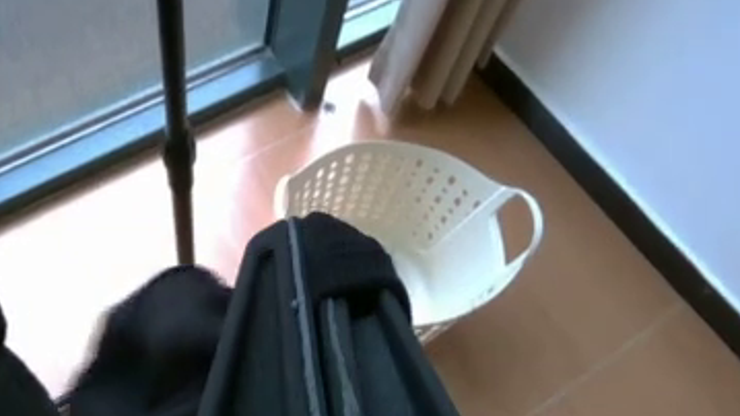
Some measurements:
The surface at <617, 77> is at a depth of 1.52 metres.
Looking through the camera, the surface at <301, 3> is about 1.52 metres away.
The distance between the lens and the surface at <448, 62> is 1.57 metres.
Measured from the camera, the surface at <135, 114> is 1.55 metres away.
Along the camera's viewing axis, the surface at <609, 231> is 1.65 metres out.
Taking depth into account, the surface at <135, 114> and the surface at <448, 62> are 0.73 metres apart.
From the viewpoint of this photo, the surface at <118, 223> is 1.43 metres away.
